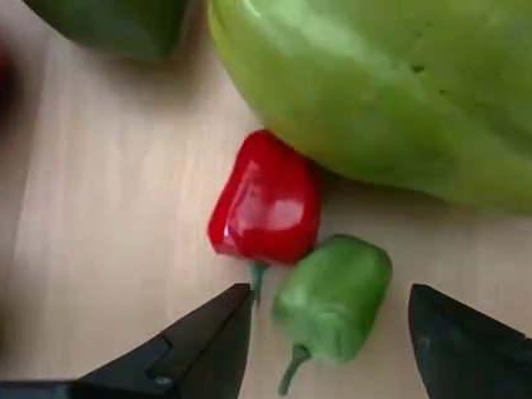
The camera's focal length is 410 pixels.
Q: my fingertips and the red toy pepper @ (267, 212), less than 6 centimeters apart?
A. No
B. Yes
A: B
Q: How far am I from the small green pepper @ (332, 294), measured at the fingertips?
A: 0.3 inches
